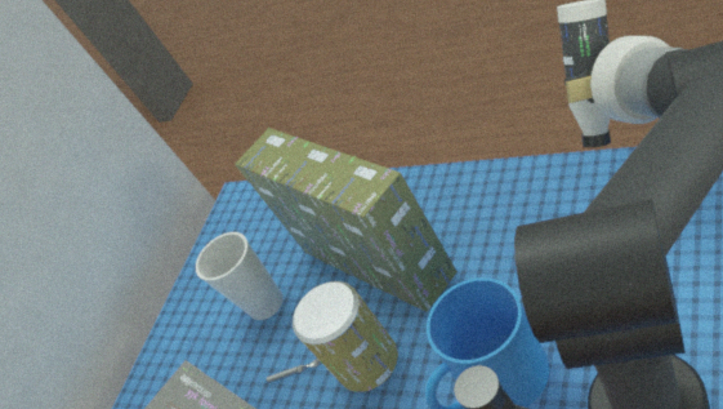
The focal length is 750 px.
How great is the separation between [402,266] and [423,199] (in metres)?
0.190

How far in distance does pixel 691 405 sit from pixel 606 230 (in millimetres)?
269

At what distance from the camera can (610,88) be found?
681 mm

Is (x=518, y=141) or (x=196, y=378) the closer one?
(x=196, y=378)

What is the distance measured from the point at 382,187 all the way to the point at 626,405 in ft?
0.998

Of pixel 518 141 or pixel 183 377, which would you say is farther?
pixel 518 141

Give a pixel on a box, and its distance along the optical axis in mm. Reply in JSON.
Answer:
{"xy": [351, 216], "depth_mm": 745}

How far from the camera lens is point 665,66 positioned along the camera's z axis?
2.044ft

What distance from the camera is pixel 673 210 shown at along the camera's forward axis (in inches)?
18.29

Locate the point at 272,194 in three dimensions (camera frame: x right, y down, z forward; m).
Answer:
(-0.101, -0.011, 0.867)

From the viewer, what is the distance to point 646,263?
412 mm

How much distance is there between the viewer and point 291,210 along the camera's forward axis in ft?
2.851

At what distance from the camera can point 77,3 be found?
91.68 inches

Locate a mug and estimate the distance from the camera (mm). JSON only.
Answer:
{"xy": [480, 332], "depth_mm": 759}

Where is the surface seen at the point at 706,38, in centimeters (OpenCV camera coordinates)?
(84.4, -40.7, 180.2)

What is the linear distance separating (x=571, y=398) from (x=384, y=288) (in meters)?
0.261

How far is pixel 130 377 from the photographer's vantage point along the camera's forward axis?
973 millimetres

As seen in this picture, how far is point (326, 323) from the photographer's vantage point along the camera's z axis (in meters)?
0.739

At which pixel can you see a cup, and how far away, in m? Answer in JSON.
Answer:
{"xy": [242, 279], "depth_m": 0.878}
